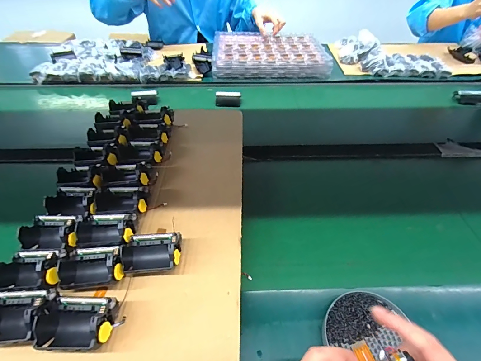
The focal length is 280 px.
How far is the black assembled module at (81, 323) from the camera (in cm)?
30.6
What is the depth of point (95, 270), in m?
0.335
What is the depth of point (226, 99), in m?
0.758
